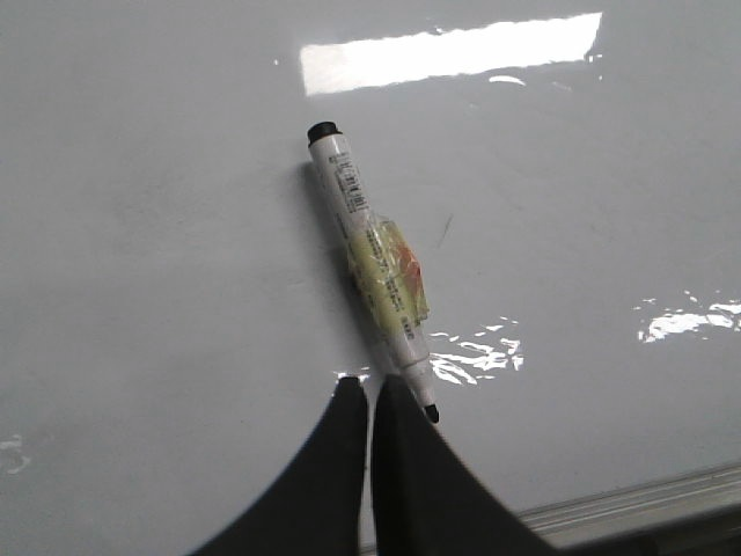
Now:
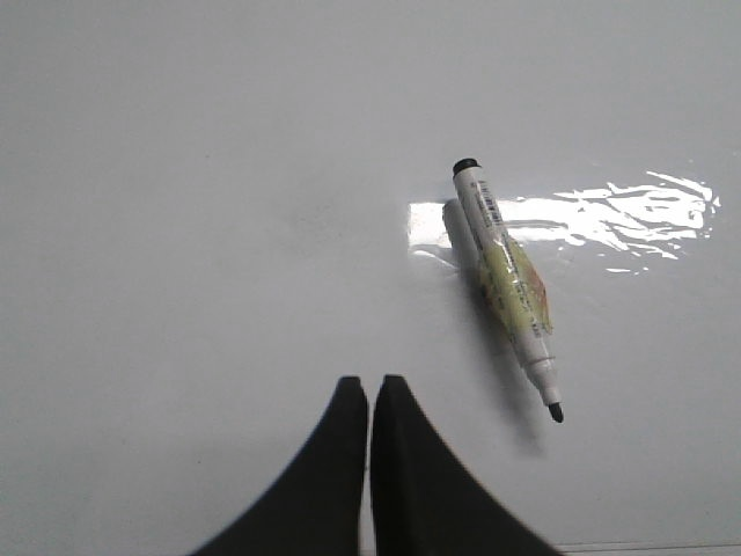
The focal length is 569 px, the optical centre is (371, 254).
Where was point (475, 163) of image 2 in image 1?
[333, 129]
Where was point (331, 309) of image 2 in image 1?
[181, 319]
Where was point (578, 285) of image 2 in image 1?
[454, 254]
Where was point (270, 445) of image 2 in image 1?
[130, 483]
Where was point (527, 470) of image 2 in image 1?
hidden
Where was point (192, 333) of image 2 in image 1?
[13, 370]
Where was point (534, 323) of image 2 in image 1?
[406, 323]
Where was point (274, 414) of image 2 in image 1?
[130, 449]
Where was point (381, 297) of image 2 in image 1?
[238, 296]
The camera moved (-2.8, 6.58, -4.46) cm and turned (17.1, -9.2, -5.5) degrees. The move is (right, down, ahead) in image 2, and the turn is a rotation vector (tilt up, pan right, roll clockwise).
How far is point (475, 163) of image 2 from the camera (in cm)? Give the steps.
Same point in image 1: (333, 129)
Lens distortion: small
Without the rotation = (333, 129) rotated by (-17.1, 9.2, 5.5) degrees = (429, 302)
Disparity in y = 302 - 163 = 139 px
Pixels from centre = 302 - 254 = 48 px
Depth = (focal length × move down - pixels from centre × move ahead) / disparity = (569 × 6.58 - 48 × (-4.46)) / 139 = (3744.02 - (-214.08)) / 139 = 3958.1 / 139 = 28.5 cm
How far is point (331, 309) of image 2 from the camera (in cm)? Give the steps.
Same point in image 1: (181, 319)
Lens distortion: small
Without the rotation = (181, 319) rotated by (-17.1, 9.2, 5.5) degrees = (254, 480)
Disparity in y = 480 - 309 = 171 px
Pixels from centre = 480 - 254 = 226 px
Depth = (focal length × move down - pixels from centre × move ahead) / disparity = (569 × 6.58 - 226 × (-4.46)) / 171 = (3744.02 - (-1007.96)) / 171 = 4751.98 / 171 = 27.8 cm
